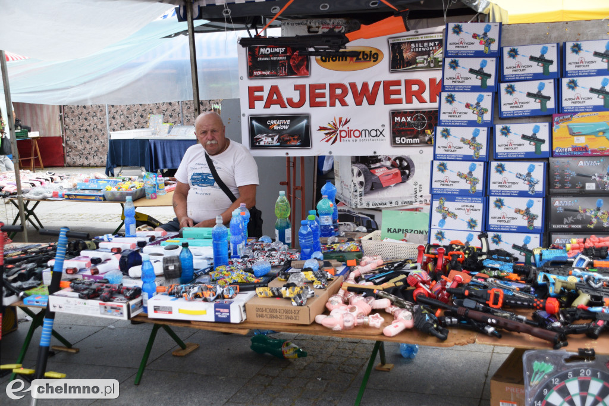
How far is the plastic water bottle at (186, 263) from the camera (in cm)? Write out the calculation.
Edges: (185, 242), (187, 283)
Actual size ≈ 27.0 cm
Size in the image = sqrt((187 - 185)^2 + (283 - 242)^2) = 41 px
Focal length ≈ 520 px
Distance from the camera = focal length * actual size / size in the image = 520 * 27.0 / 41 = 342.4 cm
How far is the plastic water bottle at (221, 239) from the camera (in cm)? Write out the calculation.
Edges: (218, 215), (221, 265)
Actual size ≈ 35.1 cm
Size in the image = sqrt((221 - 218)^2 + (265 - 215)^2) = 50 px
Distance from the camera = focal length * actual size / size in the image = 520 * 35.1 / 50 = 365.0 cm
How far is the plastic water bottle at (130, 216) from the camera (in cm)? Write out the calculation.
Edges: (128, 195), (130, 237)
Actual size ≈ 36.0 cm
Size in the image = sqrt((130 - 128)^2 + (237 - 195)^2) = 42 px
Distance from the camera = focal length * actual size / size in the image = 520 * 36.0 / 42 = 445.7 cm
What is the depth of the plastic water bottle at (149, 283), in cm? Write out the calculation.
Edges: (144, 253), (147, 312)
Actual size ≈ 35.0 cm
Size in the image = sqrt((147 - 144)^2 + (312 - 253)^2) = 59 px
Distance from the camera = focal length * actual size / size in the image = 520 * 35.0 / 59 = 308.5 cm
